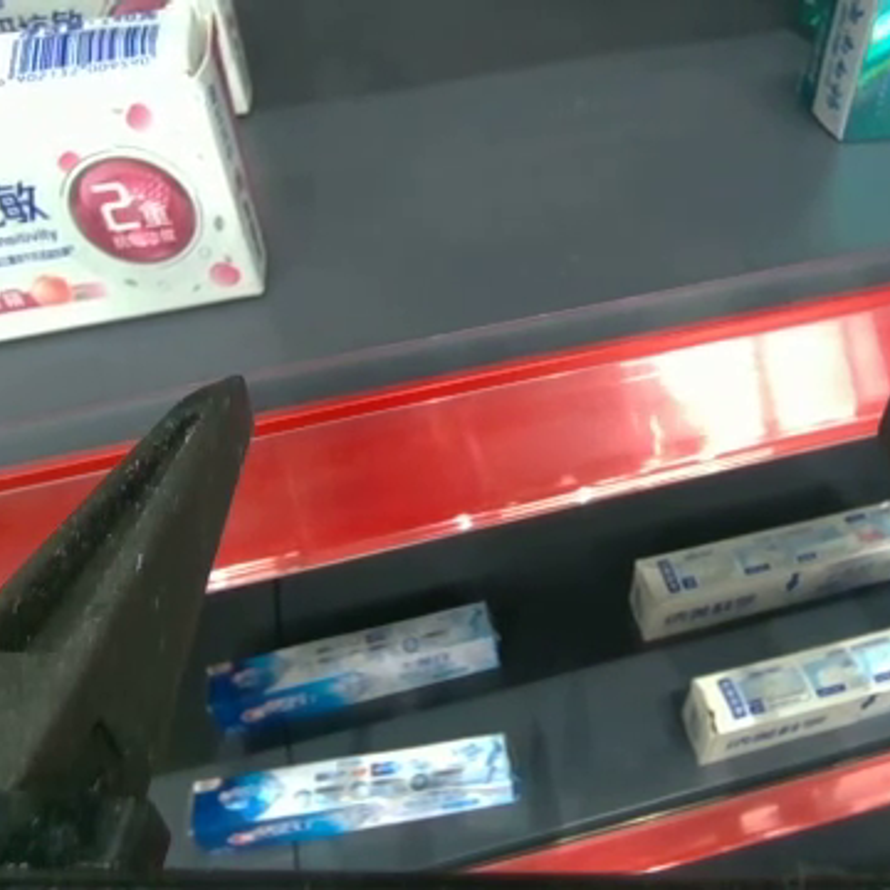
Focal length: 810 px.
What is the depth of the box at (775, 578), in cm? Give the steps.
Real size ≈ 6.1 cm
Edge pixels: (765, 533), (782, 607)
Apparent size = √((782 − 765)² + (607 − 533)²) = 76 px
Depth = focal length × real size ÷ apparent size = 810 × 6.1 ÷ 76 = 65.0 cm
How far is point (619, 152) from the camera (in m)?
0.27
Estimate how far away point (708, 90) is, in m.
0.29
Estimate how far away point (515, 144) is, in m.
0.27
